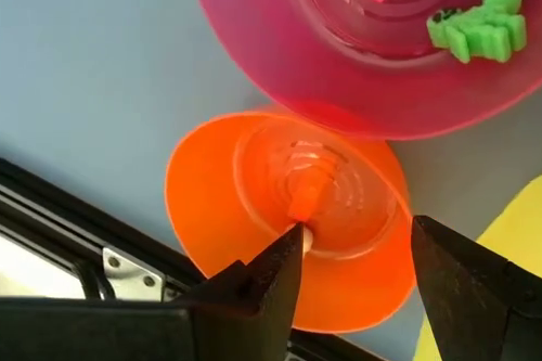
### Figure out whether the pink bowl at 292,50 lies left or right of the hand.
left

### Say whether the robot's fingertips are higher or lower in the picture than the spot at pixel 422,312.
higher

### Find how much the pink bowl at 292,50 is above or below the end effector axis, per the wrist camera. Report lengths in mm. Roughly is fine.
up by 54 mm

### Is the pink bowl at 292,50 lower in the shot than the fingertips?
no

